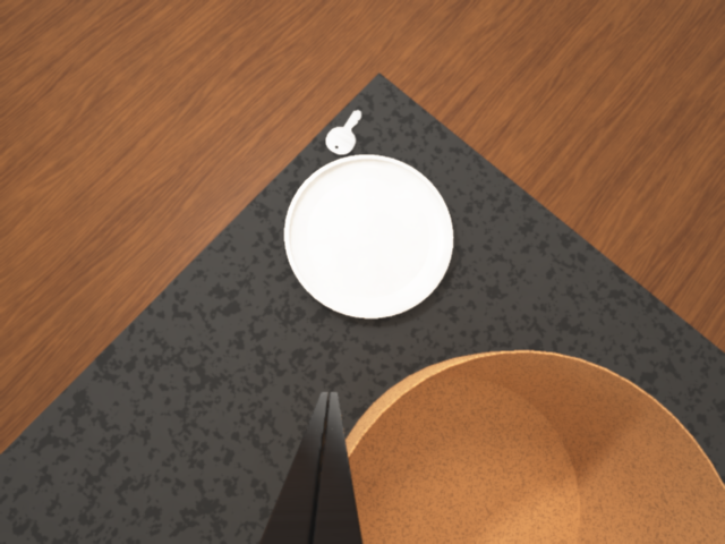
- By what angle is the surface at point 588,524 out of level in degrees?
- 71 deg
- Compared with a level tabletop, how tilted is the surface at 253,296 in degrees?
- 0 deg
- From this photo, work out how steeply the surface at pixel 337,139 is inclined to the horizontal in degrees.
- 1 deg
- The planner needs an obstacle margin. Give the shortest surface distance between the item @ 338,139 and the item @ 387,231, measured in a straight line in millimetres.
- 11 mm
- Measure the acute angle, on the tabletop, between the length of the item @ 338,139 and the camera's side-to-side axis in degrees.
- 61 deg
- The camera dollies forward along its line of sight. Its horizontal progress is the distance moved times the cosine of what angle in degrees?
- 78 deg
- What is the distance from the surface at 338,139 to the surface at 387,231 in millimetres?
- 100 mm
